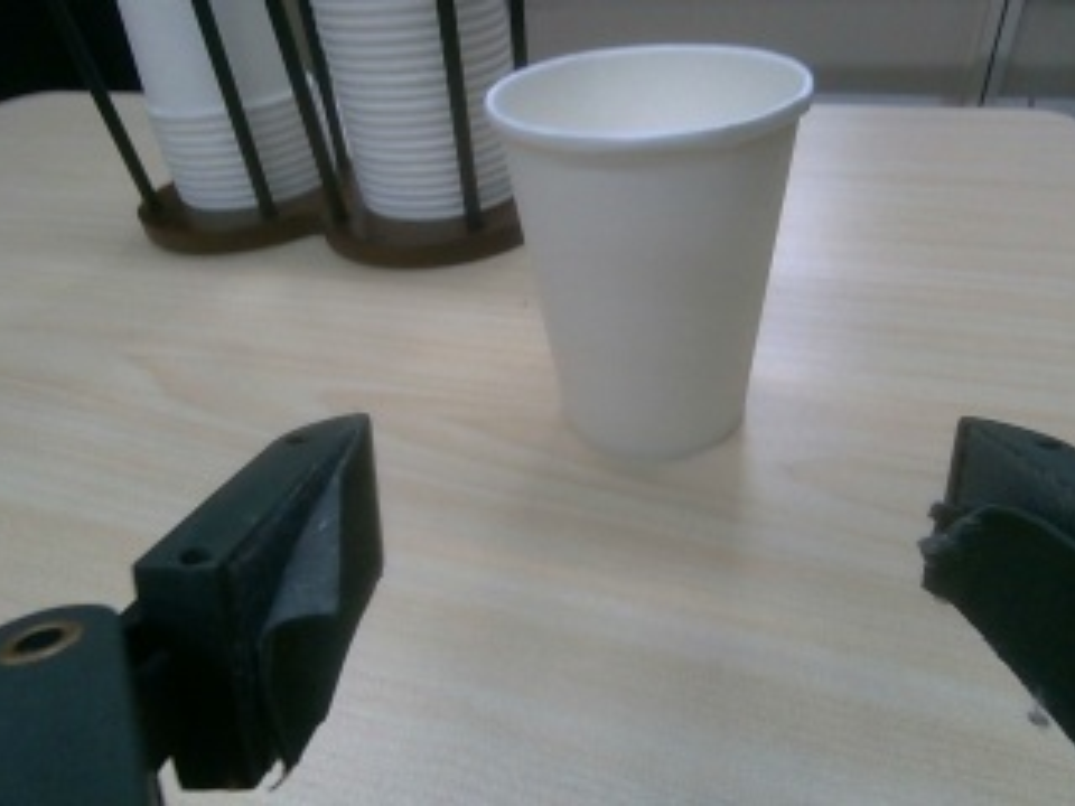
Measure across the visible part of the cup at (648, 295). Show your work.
Real span ≈ 11.0 cm
Edges: (648, 45), (648, 455)
Span in the image = 455 - 45 = 410 px
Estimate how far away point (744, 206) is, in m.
0.16
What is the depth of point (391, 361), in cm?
24.7
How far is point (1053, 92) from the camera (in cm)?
126.2
